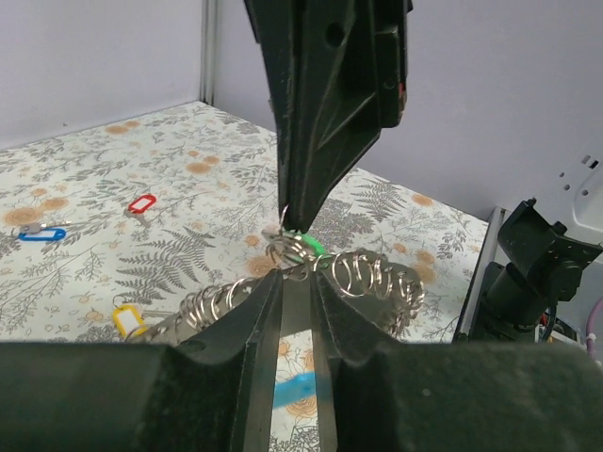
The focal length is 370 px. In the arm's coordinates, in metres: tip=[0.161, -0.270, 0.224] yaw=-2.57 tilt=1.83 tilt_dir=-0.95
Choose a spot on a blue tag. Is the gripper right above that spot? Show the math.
Blue tag: pixel (51, 234)
Where the gripper would land: (294, 276)
Gap right in the picture ≈ -0.267 m
Gap up in the picture ≈ 0.250 m
Picture right, in the arm's axes = (cos(yaw), sin(yaw)) = (cos(-2.57), sin(-2.57)) = (-0.841, -0.541)
Picture up, in the arm's axes = (-sin(yaw), cos(yaw)) = (0.541, -0.841)
Move = gap right × picture right + gap up × picture up = -0.267 × (-0.841, -0.541) + 0.250 × (0.541, -0.841) = (0.360, -0.066) m
Target = tip + move = (0.161, -0.270) + (0.360, -0.066) = (0.521, -0.336) m
Length of the move = √(0.360² + (-0.066)²) = 0.366 m
Lined up (within 0.02 m)? 0.366 ≥ 0.02, so no
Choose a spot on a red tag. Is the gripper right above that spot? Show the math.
Red tag: pixel (145, 201)
Where the gripper would land: (294, 276)
Gap right in the picture ≈ -0.187 m
Gap up in the picture ≈ 0.347 m
Picture right, in the arm's axes = (cos(yaw), sin(yaw)) = (cos(-2.57), sin(-2.57)) = (-0.841, -0.541)
Picture up, in the arm's axes = (-sin(yaw), cos(yaw)) = (0.541, -0.841)
Move = gap right × picture right + gap up × picture up = -0.187 × (-0.841, -0.541) + 0.347 × (0.541, -0.841) = (0.345, -0.191) m
Target = tip + move = (0.161, -0.270) + (0.345, -0.191) = (0.506, -0.461) m
Length of the move = √(0.345² + (-0.191)²) = 0.394 m
Lined up (within 0.02 m)? 0.394 ≥ 0.02, so no
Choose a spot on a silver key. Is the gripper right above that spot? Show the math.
Silver key: pixel (32, 228)
Where the gripper would land: (294, 276)
Gap right in the picture ≈ -0.292 m
Gap up in the picture ≈ 0.257 m
Picture right, in the arm's axes = (cos(yaw), sin(yaw)) = (cos(-2.57), sin(-2.57)) = (-0.841, -0.541)
Picture up, in the arm's axes = (-sin(yaw), cos(yaw)) = (0.541, -0.841)
Move = gap right × picture right + gap up × picture up = -0.292 × (-0.841, -0.541) + 0.257 × (0.541, -0.841) = (0.385, -0.058) m
Target = tip + move = (0.161, -0.270) + (0.385, -0.058) = (0.546, -0.328) m
Length of the move = √(0.385² + (-0.058)²) = 0.389 m
Lined up (within 0.02 m)? 0.389 ≥ 0.02, so no
